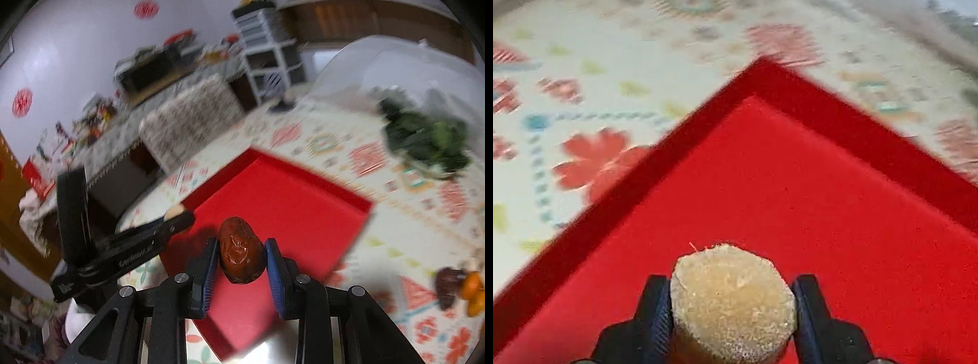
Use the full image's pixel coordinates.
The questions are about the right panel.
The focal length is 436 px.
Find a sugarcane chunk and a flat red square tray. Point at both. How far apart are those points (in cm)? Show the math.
Sugarcane chunk: pixel (732, 316), depth ≈ 10.0 cm
Flat red square tray: pixel (876, 206), depth ≈ 24.7 cm
Offset in the image plane ≈ 8.7 cm
Depth offset = 24.7 − 10.0 = 14.7 cm
Total distance = √(offset in the image plane² + depth offset²) = √(8.7² + 14.7²) = 17.1 cm
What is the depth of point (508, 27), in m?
0.263
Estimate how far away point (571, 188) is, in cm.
19.4
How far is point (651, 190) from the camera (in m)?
0.200
